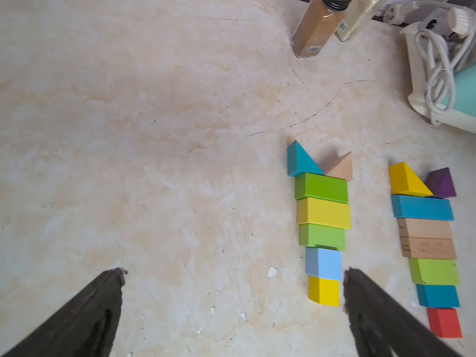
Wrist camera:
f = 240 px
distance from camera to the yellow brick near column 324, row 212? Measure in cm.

29.6

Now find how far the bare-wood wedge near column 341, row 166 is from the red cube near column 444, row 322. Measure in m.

0.217

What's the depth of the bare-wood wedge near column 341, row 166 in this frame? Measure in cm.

32.1

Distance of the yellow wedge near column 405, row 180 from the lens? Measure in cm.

34.1

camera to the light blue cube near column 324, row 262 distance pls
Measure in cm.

27.5

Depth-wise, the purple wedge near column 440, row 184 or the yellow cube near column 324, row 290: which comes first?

yellow cube

